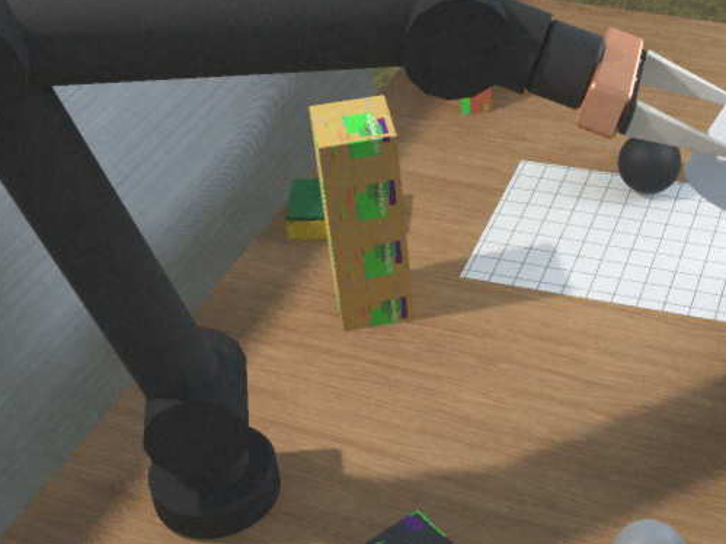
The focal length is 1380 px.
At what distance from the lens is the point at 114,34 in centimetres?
90.1

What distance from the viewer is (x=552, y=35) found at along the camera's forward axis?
983 millimetres

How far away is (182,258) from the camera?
1662mm

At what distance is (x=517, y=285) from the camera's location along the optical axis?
1353 millimetres

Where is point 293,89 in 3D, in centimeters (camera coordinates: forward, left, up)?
(182.8, 9.2, 24.2)

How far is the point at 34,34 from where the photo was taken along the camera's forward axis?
884mm

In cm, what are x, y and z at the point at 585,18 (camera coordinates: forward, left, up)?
(177.0, -28.8, 32.9)

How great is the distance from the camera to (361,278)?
4.228 ft

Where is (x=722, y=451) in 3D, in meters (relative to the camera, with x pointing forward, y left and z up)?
(1.153, -0.304, -0.152)

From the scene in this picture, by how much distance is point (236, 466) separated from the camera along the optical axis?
1.128m

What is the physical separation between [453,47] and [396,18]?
0.046m

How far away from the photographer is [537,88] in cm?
99.6

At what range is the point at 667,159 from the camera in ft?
4.623
